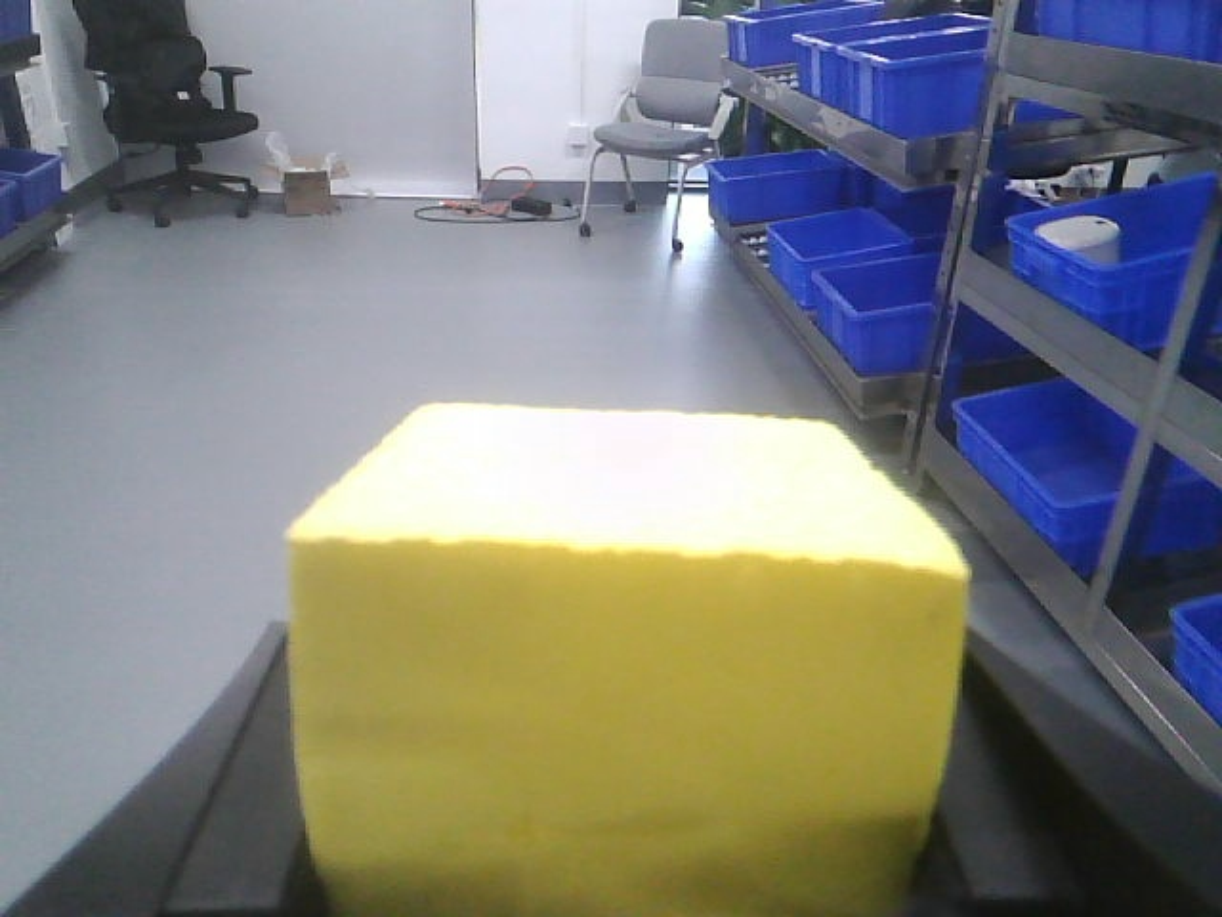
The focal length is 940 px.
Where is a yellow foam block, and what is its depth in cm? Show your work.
Position in the image: (625, 663)
Edges: (291, 661), (959, 661)
Apparent span = 959 - 291 = 668 px
Real span ≈ 5.2 cm
Depth = focal length · real span / apparent span = 940 · 5.2 / 668 = 7.3 cm
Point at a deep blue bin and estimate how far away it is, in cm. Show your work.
Position in the image: (774, 186)
Edges: (710, 194), (844, 179)
Apparent span = √((844 - 710)² + (194 - 179)²) = 135 px
Real span ≈ 48.5 cm
Depth = focal length · real span / apparent span = 940 · 48.5 / 135 = 337.7 cm
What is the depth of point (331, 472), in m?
2.13
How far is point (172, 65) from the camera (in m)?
3.83
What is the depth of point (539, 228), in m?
4.03
